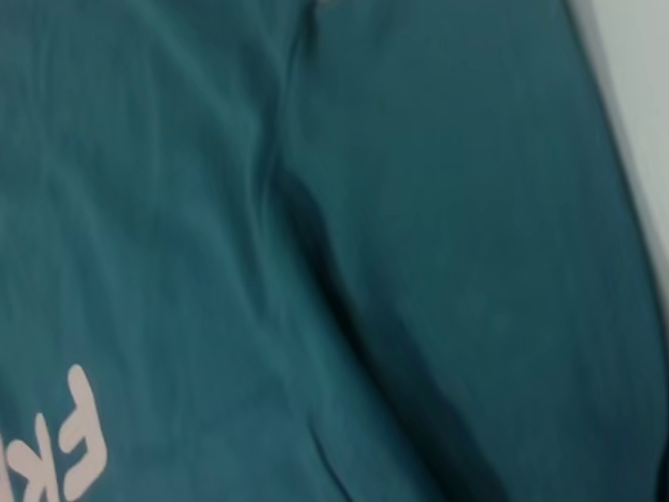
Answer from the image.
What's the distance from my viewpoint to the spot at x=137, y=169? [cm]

approximately 36.1 centimeters

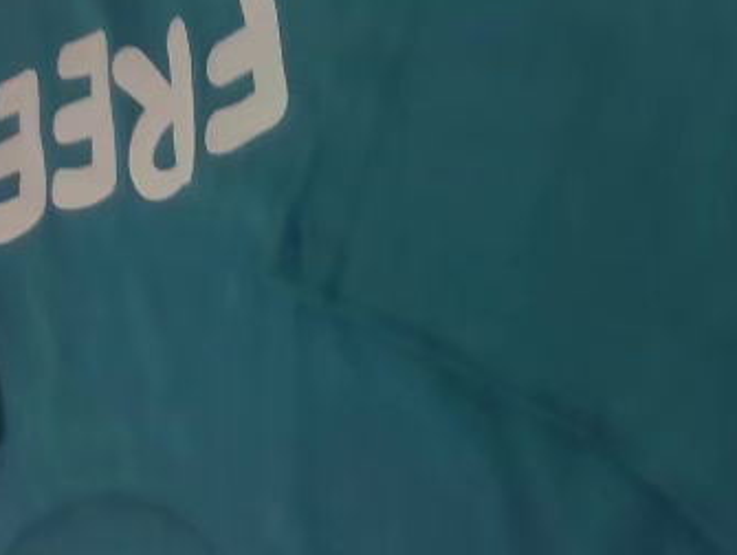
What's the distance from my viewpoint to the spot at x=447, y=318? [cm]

approximately 30.1 centimeters

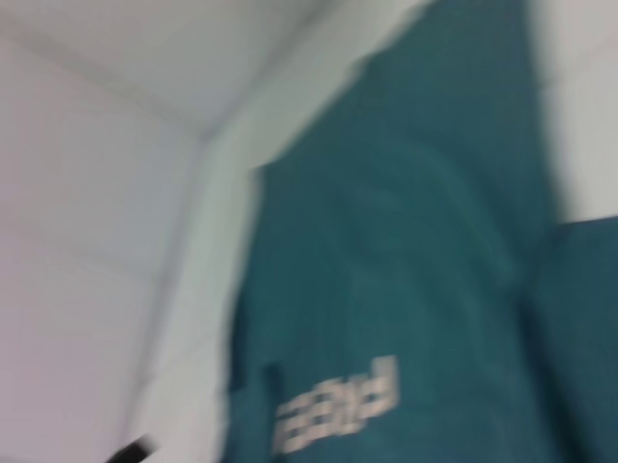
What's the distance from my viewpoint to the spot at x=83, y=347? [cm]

approximately 105.7 centimeters

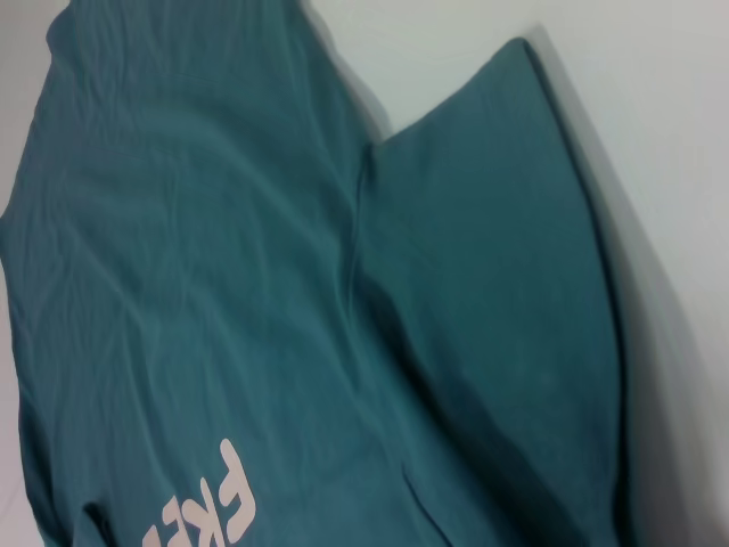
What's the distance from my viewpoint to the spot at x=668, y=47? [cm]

approximately 19.2 centimeters

